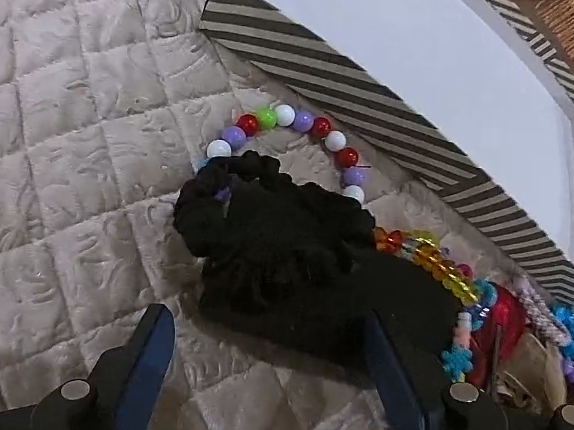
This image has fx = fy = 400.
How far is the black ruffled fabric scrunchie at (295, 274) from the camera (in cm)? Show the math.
Physical span ≈ 5.4 cm
Edges: (282, 345), (345, 197)
Apparent span = √((345 - 282)² + (345 - 197)²) = 161 px
Depth = focal length · physical span / apparent span = 400 · 5.4 / 161 = 13.4 cm
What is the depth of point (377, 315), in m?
0.111
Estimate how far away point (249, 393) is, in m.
0.135
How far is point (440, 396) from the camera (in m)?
0.075
